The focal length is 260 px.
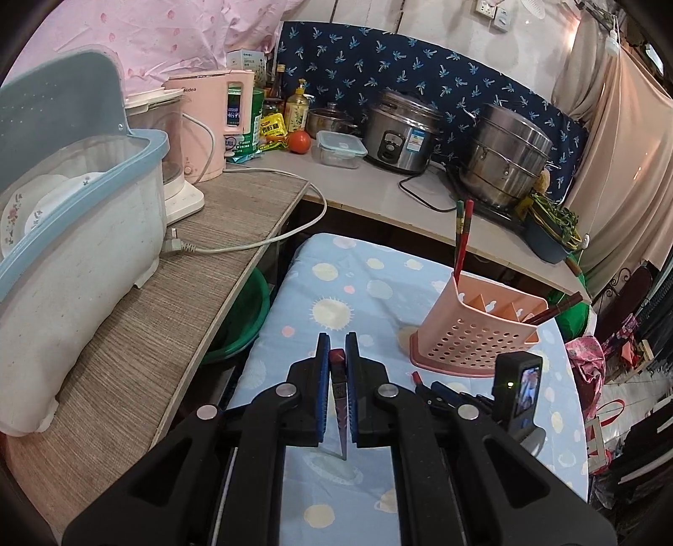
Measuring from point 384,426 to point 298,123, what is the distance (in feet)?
3.174

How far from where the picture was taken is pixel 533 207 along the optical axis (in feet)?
2.224

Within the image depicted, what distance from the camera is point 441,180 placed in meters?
0.895

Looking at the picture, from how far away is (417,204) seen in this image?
0.676m

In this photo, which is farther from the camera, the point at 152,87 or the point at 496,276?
the point at 496,276

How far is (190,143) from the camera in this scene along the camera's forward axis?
41.2 cm

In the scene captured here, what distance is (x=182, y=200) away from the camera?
0.385 m

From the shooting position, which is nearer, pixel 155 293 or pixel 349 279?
pixel 155 293

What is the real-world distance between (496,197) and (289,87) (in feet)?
3.047

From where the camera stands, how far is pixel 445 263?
67.6 centimetres

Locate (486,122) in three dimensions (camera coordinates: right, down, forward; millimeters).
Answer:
(464, -469, 607)

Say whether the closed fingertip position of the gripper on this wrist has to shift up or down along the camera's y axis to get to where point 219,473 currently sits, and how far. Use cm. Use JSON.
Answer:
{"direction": "down", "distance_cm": 2.0}

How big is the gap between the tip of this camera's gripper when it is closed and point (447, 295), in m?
0.220

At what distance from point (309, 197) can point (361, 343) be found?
36.2 centimetres

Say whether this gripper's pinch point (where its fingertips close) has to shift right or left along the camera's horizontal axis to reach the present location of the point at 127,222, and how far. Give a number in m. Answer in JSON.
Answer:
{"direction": "left", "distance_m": 0.212}

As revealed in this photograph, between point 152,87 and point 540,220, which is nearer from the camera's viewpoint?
point 152,87

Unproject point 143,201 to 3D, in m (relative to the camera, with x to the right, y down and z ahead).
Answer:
(-0.204, -0.074, 0.208)

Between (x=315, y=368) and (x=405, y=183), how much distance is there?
78.3 centimetres

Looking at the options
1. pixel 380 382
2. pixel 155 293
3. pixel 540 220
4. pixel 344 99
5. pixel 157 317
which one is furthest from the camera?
pixel 344 99

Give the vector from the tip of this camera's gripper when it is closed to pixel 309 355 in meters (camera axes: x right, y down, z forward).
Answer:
(-0.039, 0.080, 0.213)

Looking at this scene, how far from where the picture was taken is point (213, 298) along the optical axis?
0.296 m

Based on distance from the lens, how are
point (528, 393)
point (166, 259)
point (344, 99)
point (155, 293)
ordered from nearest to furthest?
point (528, 393)
point (155, 293)
point (166, 259)
point (344, 99)

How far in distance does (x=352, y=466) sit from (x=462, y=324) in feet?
0.717

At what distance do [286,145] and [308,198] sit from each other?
30.4 cm

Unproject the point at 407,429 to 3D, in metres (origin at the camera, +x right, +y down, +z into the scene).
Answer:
(0.018, 0.041, 0.057)

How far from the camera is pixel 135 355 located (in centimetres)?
21.3

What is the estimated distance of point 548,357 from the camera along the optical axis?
1.334ft
